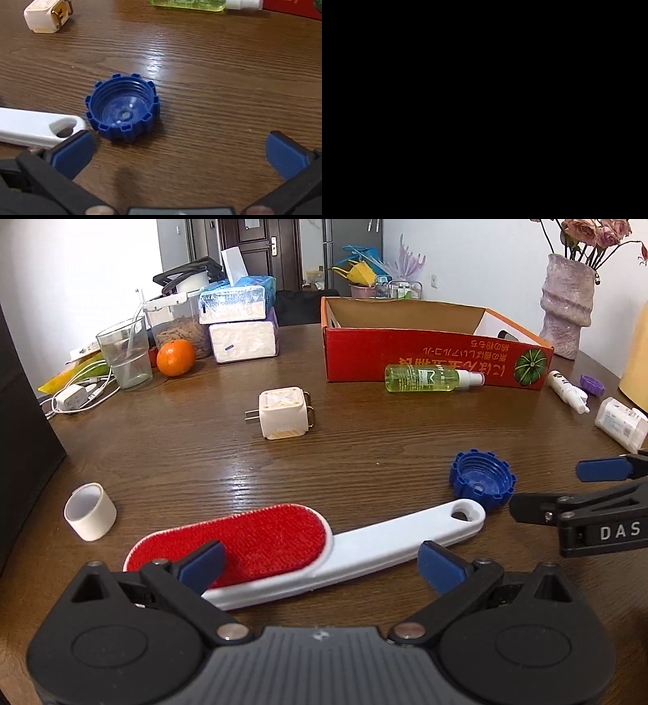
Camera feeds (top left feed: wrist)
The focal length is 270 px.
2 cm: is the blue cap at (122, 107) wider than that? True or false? True.
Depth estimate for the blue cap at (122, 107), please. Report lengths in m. Depth: 0.196 m.
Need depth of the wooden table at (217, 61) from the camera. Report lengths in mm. The wooden table at (217, 61) sits about 246 mm away.
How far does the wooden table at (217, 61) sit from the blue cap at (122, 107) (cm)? Roughly 9.7 cm in a straight line.
